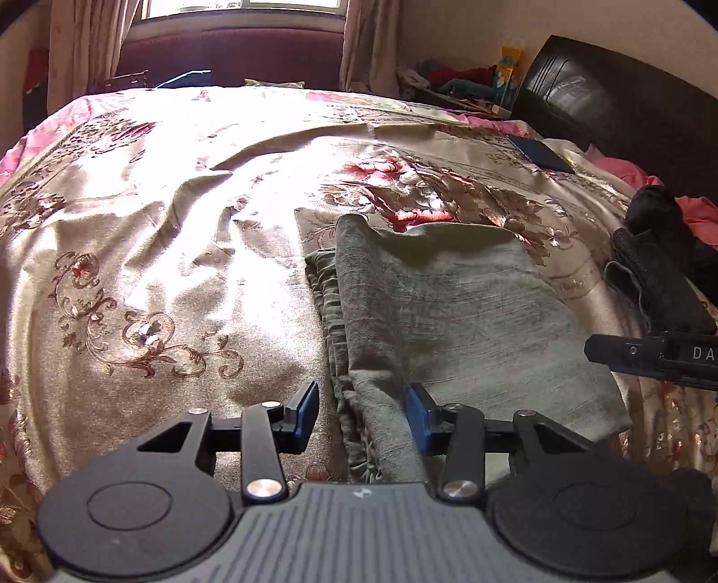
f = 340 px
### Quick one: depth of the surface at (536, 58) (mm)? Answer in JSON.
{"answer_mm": 1114}

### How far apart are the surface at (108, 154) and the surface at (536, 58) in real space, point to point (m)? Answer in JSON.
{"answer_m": 1.778}

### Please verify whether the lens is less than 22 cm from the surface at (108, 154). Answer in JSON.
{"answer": false}

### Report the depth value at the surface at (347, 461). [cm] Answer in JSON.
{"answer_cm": 16.2}

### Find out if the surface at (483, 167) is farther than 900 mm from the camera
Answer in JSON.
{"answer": false}

